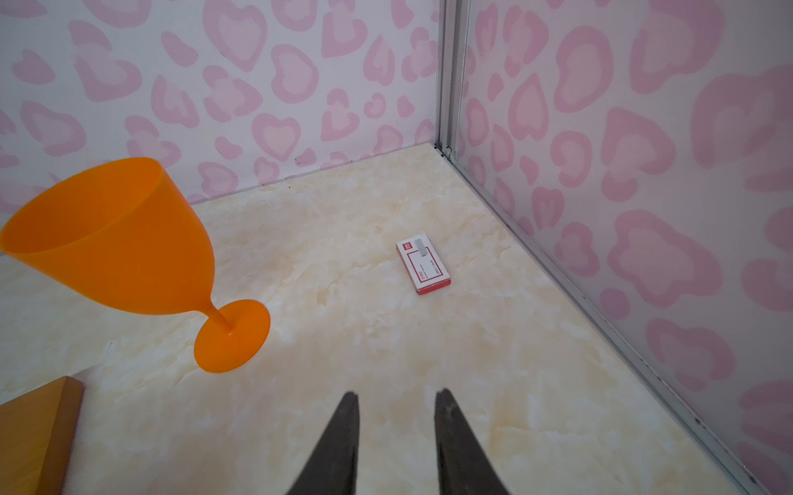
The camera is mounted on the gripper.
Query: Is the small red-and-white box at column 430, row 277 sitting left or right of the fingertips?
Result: Right.
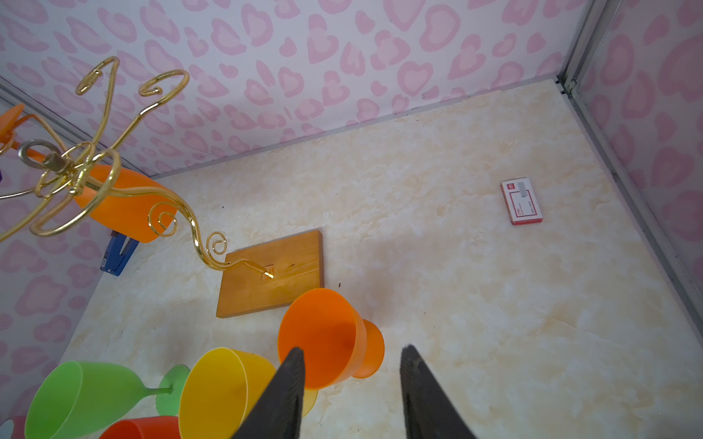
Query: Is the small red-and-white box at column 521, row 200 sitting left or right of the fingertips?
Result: Right.
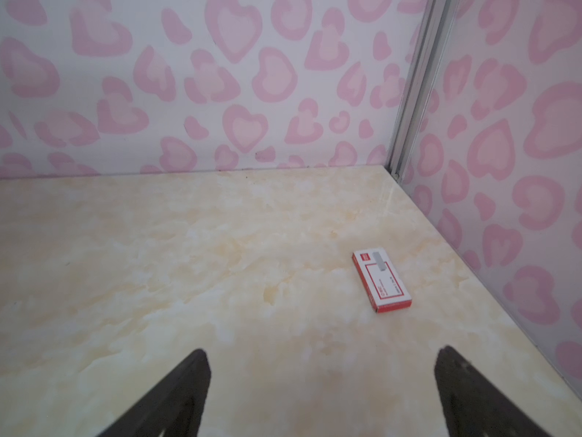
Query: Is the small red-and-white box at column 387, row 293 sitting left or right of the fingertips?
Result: Right.
